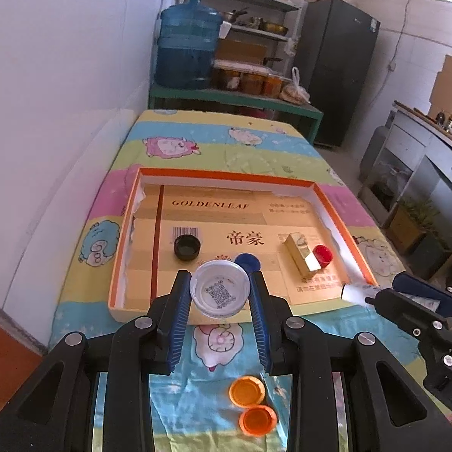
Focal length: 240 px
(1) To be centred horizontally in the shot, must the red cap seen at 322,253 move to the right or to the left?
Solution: left
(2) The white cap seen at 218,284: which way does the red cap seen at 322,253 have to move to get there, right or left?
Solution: left
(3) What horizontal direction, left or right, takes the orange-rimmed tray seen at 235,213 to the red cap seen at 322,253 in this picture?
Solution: right
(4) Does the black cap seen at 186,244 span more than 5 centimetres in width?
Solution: no
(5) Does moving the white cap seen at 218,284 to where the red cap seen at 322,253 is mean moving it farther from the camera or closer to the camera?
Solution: farther
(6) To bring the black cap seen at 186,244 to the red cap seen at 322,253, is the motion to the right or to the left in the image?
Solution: right
